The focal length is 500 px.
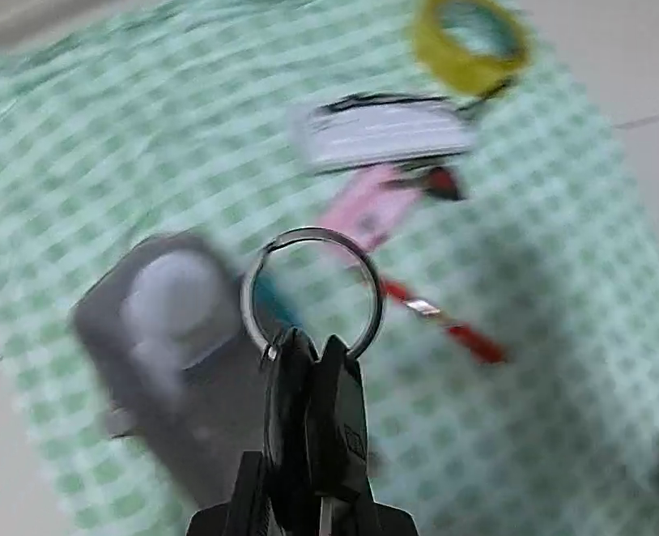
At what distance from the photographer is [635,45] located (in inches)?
22.64

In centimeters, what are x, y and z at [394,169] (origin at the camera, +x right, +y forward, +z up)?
(5.4, 41.1, 8.2)

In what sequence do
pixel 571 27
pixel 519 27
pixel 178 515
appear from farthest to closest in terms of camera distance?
pixel 571 27 → pixel 519 27 → pixel 178 515

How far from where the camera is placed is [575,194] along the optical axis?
45.3 centimetres

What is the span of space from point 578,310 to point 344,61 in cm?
31.4

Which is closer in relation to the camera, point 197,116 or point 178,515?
point 178,515

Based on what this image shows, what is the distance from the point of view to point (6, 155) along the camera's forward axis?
14.24 inches

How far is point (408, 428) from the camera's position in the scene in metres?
0.365

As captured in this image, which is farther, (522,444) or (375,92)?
(375,92)

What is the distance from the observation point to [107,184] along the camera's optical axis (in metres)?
0.371

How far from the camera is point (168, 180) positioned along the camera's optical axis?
14.98 inches

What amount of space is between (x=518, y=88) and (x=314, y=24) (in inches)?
8.48

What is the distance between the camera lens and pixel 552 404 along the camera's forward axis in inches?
15.46

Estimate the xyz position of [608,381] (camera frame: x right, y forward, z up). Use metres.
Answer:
(0.263, 0.409, -0.097)

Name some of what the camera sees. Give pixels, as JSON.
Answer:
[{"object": "keys", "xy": [315, 423]}]

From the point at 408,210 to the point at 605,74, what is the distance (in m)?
0.373

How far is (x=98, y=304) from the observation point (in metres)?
0.246

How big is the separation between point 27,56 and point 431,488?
0.508 metres
